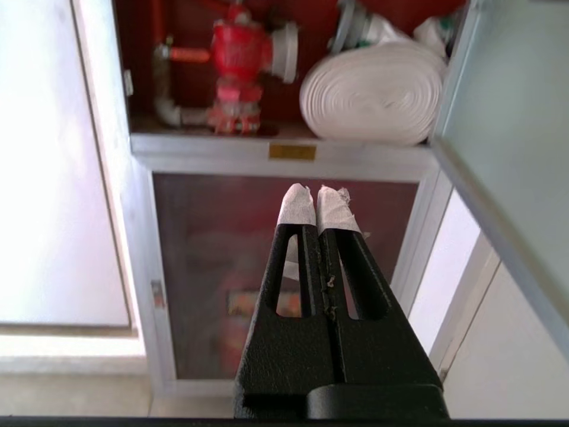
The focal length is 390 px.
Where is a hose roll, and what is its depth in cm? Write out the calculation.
Pixel: (370, 89)
Endpoints: (302, 84), (440, 94)
Size in the image = sqrt((440 - 302)^2 + (94 - 84)^2) = 138 px
Physical size ≈ 26.4 cm
Depth = focal length * physical size / size in the image = 390 * 26.4 / 138 = 74.6 cm
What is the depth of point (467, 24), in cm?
63.5
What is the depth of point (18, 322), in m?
1.297
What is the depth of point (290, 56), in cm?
70.8
